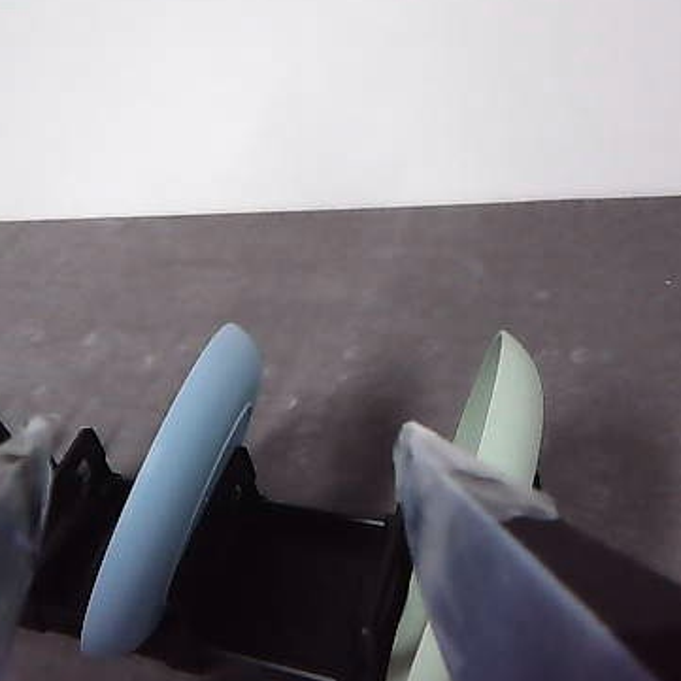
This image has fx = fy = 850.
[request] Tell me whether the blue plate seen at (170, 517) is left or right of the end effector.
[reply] Left.
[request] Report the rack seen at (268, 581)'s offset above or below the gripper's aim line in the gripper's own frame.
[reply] In the end effector's frame, the vertical correction needed to align with the rack seen at (268, 581) is 11.4in down.
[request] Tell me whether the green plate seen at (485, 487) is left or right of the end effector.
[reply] Right.
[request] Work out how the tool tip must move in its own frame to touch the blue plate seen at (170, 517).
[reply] The gripper should go 1.0in left, 6.8in down and 8.6in forward.
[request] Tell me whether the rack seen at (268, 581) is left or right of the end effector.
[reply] Right.
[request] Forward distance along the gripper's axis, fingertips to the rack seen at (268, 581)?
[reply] Something like 12.3in.
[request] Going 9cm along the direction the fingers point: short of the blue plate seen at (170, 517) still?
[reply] Yep.
